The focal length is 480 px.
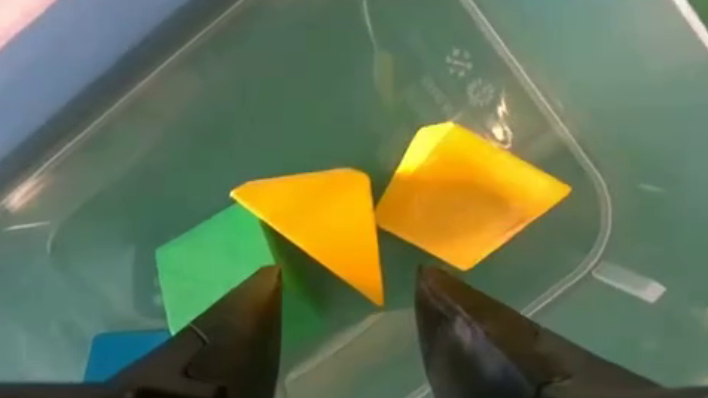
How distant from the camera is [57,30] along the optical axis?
106 millimetres

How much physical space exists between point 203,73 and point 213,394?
3.74 inches

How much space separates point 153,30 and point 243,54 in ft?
0.08

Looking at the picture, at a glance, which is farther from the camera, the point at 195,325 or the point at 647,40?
the point at 647,40

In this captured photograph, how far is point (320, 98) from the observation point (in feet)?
0.42

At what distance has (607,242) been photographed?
5.58 inches

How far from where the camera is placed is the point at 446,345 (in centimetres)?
8.8

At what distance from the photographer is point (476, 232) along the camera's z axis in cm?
11.4

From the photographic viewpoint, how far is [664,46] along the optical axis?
138 millimetres

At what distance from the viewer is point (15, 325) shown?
12.8 centimetres

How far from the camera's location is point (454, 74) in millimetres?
133

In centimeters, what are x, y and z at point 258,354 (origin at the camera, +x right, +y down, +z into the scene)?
(-1.5, 2.5, 7.5)

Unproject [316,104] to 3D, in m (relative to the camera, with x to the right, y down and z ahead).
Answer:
(-0.010, -0.025, 0.130)

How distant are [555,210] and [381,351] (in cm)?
6.3

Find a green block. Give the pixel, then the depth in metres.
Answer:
[208, 269], 0.118 metres

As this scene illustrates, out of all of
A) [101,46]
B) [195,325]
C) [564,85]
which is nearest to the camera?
[195,325]

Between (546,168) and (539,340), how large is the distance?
0.07 metres

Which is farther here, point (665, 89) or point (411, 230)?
point (665, 89)

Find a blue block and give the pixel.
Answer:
(128, 354)
